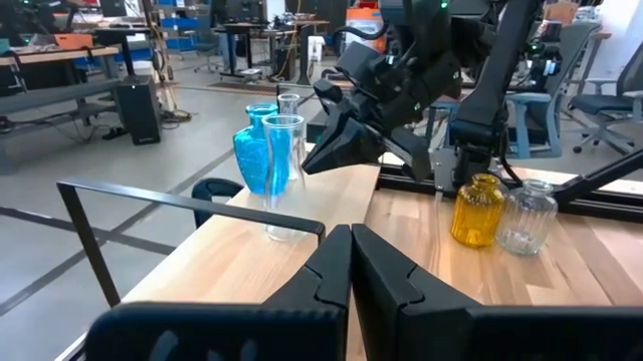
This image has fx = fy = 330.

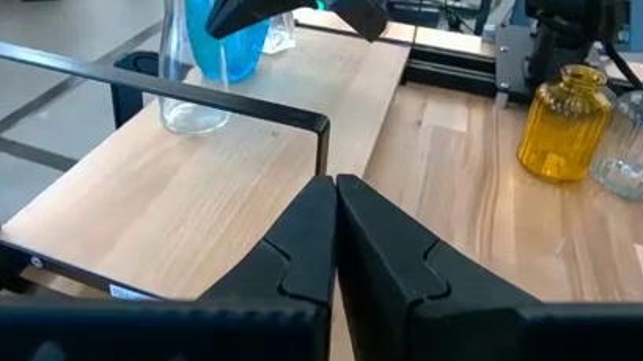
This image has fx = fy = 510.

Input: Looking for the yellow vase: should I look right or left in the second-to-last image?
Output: Right.
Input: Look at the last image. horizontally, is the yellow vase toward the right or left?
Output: Right.
